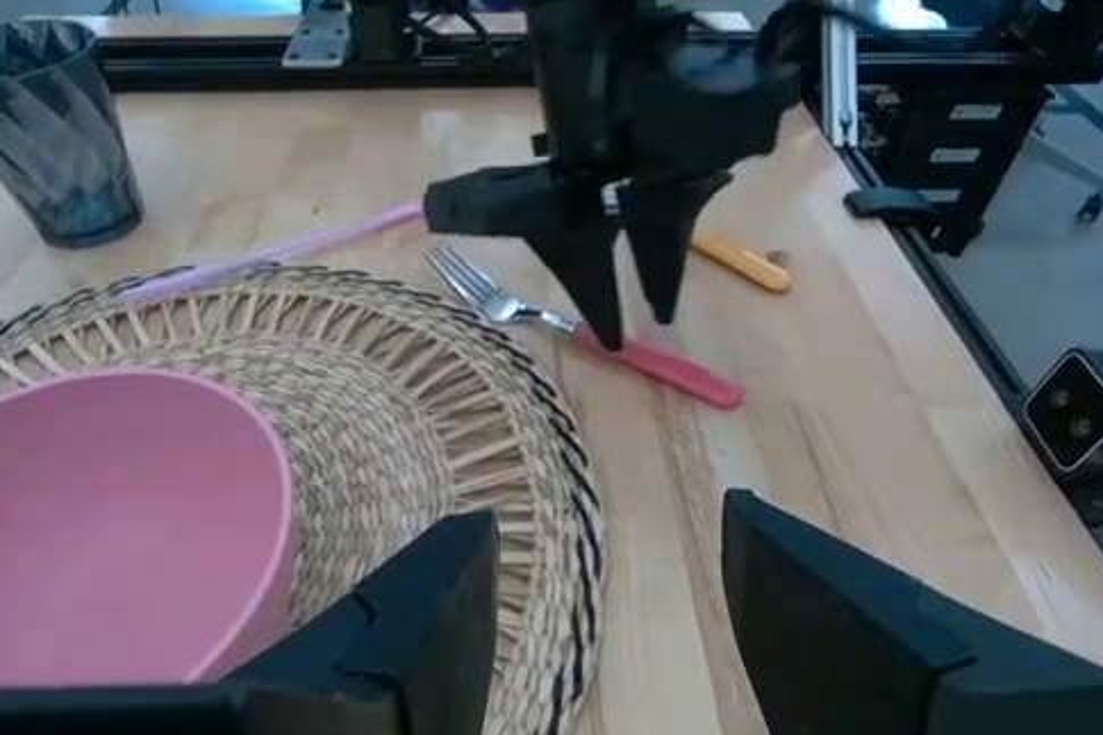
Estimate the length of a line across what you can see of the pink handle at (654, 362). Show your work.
True span ≈ 9.8 cm
Endpoints: (574, 328), (743, 401)
Apparent span = √((743 - 574)² + (401 - 328)²) = 184 px
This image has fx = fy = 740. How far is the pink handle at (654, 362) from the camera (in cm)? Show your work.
Depth = focal length × true span / apparent span = 740 × 9.8 / 184 = 39.4 cm
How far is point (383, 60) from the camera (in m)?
0.61
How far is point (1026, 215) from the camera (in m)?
1.94
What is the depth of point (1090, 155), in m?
2.17
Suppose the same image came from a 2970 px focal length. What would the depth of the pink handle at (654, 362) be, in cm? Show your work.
Depth = focal length × true span / apparent span = 2970 × 9.8 / 184 = 158.2 cm
